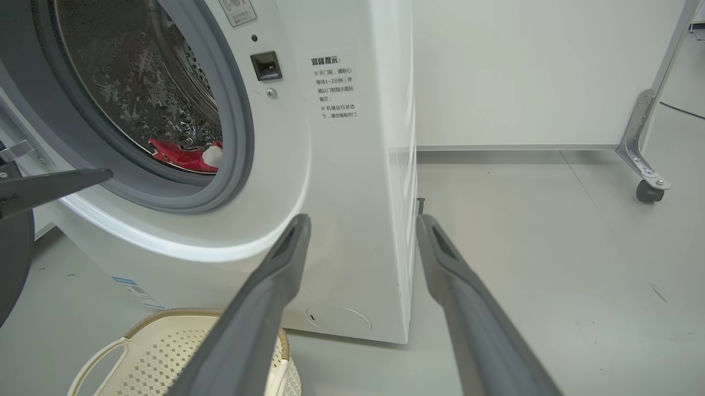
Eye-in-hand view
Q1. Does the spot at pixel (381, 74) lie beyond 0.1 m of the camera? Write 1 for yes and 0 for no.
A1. 1

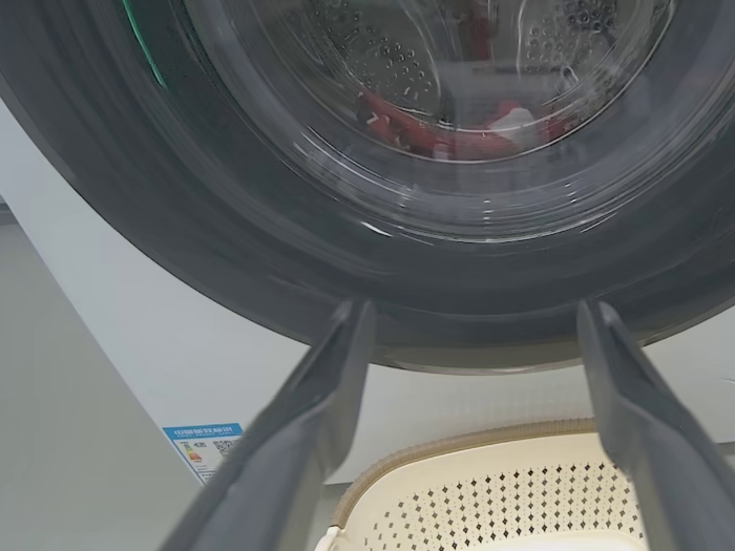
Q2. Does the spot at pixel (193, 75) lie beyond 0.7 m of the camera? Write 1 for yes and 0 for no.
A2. 0

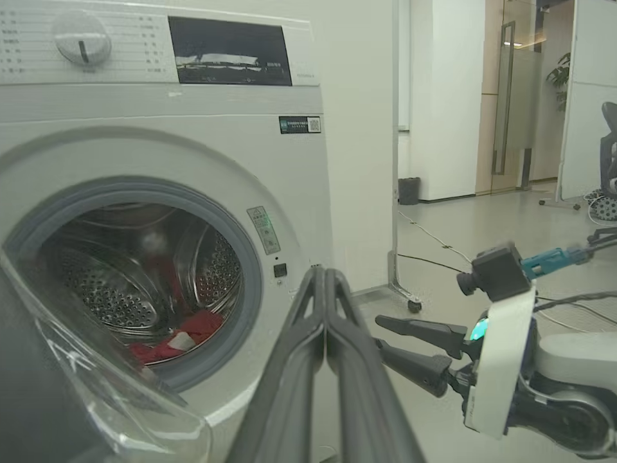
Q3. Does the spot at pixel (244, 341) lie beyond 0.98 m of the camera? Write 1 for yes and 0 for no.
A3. 0

